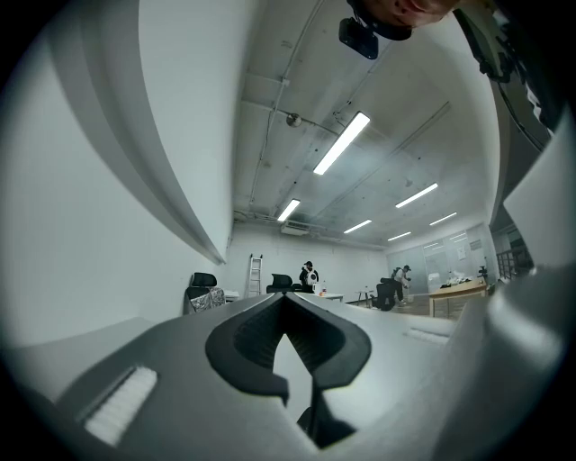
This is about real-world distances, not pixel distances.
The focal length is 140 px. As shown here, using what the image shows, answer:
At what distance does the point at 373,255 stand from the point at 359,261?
115.5 centimetres

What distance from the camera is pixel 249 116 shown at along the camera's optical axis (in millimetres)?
1565

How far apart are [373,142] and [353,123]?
1.04m

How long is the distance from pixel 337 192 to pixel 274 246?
2883 millimetres

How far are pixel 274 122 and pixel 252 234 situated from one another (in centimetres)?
374.4

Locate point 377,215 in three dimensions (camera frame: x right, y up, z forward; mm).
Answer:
(3520, 435, 4528)

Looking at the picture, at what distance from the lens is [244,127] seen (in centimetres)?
172.5

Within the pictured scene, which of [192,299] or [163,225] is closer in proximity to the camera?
[163,225]

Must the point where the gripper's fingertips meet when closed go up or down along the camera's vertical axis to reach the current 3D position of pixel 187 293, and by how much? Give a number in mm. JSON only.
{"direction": "down", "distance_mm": 646}

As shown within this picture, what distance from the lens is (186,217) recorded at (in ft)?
3.15

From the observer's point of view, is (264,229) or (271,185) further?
(264,229)

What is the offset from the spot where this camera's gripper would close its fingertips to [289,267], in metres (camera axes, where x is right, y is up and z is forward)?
(0.170, -1.450, 4.743)

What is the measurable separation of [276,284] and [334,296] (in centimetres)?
163.2

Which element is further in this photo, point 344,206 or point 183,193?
point 344,206

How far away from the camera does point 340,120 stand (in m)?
1.70

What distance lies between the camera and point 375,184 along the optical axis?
3.04 m

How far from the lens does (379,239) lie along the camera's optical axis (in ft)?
21.52

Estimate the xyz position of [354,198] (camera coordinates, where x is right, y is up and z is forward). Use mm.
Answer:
(2066, 850, 3713)

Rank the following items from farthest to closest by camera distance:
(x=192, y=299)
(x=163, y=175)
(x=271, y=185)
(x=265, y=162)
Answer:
(x=271, y=185)
(x=265, y=162)
(x=192, y=299)
(x=163, y=175)

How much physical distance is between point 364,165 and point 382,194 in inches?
58.24

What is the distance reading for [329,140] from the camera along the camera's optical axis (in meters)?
2.09

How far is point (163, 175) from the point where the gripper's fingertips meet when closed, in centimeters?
79.1

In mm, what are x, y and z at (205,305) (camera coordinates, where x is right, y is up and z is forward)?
(-871, -871, 1251)

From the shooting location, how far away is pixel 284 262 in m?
4.88

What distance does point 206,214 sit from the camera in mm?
1222

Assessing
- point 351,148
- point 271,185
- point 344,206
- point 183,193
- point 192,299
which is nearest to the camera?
point 183,193

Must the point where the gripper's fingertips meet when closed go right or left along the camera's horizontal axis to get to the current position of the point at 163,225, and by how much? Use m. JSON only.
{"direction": "left", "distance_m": 0.802}
